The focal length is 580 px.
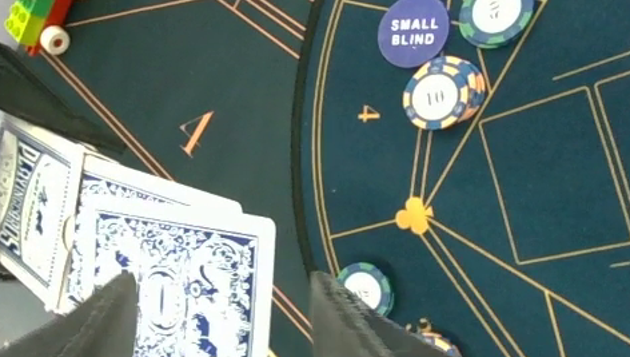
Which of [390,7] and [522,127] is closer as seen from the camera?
[522,127]

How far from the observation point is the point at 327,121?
0.429 metres

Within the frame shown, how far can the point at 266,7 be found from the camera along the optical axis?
18.19 inches

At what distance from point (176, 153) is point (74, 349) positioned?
430 mm

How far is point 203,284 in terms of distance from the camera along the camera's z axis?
6.76 inches

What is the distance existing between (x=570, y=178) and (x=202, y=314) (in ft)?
0.832

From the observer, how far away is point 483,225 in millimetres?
371

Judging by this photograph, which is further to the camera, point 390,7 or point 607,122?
point 390,7

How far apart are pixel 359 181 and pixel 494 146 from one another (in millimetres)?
90

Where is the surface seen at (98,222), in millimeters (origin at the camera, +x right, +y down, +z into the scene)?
(-78, 16, 199)

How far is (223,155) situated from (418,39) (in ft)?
0.586

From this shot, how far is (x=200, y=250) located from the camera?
17.3cm

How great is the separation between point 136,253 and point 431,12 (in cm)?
27.5

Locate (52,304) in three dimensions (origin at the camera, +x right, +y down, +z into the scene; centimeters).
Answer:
(-10.2, 4.9, 21.1)

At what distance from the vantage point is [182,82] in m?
0.505

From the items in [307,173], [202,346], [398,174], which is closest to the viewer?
[202,346]

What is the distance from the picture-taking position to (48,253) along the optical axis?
214 mm

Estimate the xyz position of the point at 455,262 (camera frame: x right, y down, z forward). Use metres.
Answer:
(0.086, 0.053, 0.378)

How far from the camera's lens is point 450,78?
372 millimetres

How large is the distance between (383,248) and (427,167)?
0.061 m

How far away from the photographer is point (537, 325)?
0.353 metres

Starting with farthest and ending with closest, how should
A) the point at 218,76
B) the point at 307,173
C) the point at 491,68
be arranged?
the point at 218,76
the point at 307,173
the point at 491,68

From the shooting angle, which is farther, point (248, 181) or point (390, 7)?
point (248, 181)
